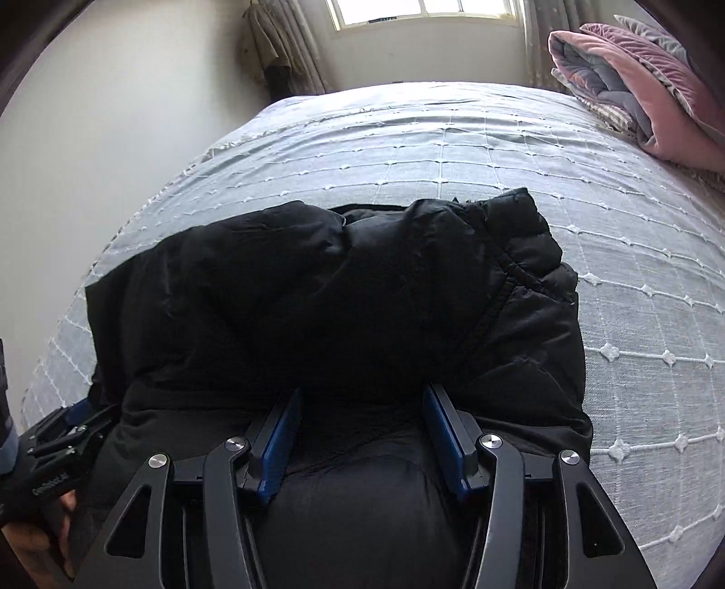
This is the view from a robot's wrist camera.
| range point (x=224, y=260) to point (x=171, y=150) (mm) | 1811 |
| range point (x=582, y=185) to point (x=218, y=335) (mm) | 402 |
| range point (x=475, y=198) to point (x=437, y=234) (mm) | 185 |
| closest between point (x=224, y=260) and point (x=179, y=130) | point (x=224, y=260) |
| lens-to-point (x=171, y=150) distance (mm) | 1177 |
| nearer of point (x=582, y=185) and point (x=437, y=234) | point (x=437, y=234) |
